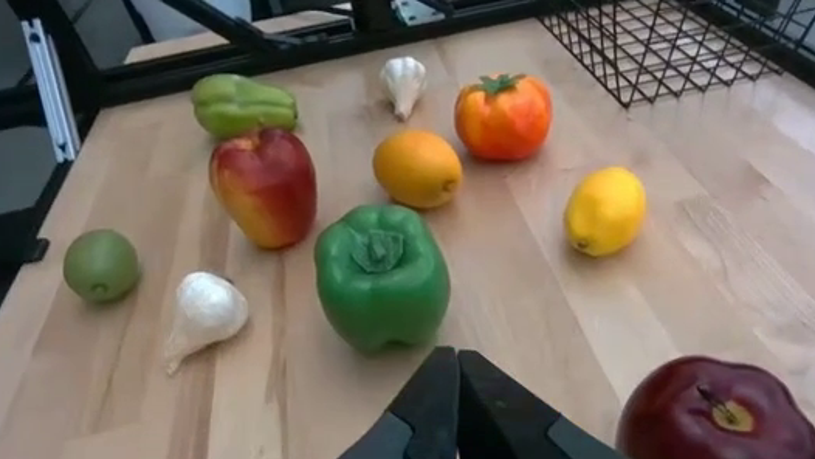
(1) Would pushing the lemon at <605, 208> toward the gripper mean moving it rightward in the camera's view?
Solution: no
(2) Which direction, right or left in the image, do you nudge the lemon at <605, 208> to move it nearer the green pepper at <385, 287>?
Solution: left
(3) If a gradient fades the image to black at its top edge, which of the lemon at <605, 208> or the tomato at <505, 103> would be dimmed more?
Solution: the tomato
